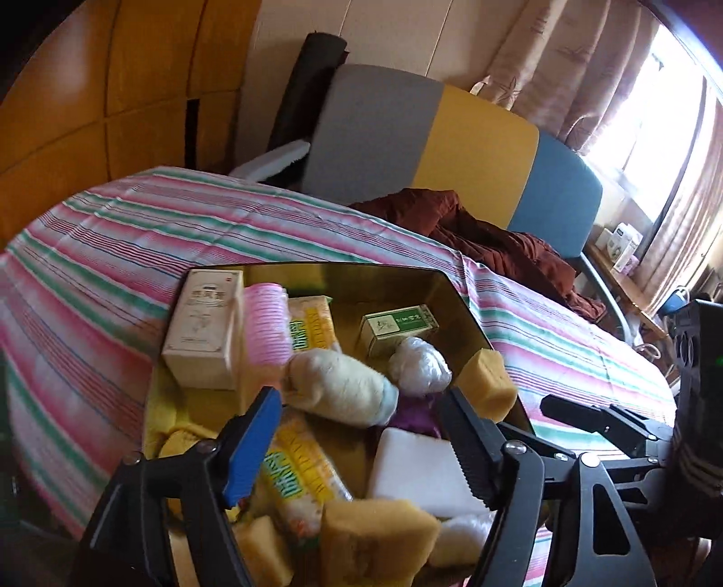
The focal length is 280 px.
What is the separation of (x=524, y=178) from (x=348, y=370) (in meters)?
0.975

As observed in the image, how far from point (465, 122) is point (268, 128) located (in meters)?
0.878

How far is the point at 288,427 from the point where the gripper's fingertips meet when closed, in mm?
80

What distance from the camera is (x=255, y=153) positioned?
112.1 cm

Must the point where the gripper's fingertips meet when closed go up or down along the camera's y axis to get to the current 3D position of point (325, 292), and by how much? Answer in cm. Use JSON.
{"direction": "up", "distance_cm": 6.0}

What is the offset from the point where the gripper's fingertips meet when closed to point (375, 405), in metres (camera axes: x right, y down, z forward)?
(0.011, 0.024, 0.047)

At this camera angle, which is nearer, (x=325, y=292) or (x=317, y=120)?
(x=325, y=292)

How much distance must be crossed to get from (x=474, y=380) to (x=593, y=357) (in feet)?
1.317

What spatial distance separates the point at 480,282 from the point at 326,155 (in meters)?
0.726

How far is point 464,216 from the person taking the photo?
0.572m

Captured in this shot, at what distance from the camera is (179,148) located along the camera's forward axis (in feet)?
2.424

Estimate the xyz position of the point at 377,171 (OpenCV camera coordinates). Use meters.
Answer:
(0.059, -0.492, 0.848)

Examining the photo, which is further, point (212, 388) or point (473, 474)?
point (212, 388)

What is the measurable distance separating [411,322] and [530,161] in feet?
2.964

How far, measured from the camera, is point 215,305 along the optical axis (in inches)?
7.87

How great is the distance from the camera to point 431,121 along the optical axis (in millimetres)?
728

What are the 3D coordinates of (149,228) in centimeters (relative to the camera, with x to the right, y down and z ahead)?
(-32.7, -13.7, 32.4)

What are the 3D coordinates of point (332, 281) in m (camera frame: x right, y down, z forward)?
(-0.028, -0.035, 0.282)

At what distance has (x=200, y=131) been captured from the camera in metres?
0.777

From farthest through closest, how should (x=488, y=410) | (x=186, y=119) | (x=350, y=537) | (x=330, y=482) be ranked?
1. (x=186, y=119)
2. (x=488, y=410)
3. (x=330, y=482)
4. (x=350, y=537)

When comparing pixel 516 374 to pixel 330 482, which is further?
pixel 516 374

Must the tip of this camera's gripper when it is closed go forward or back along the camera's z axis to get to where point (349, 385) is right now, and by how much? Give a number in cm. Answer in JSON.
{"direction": "forward", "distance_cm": 4.1}

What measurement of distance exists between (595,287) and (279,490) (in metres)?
1.124

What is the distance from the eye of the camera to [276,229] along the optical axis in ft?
1.243

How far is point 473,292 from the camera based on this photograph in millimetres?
402

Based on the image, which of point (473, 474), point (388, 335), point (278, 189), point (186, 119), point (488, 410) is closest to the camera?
point (473, 474)

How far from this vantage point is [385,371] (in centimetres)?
25.4
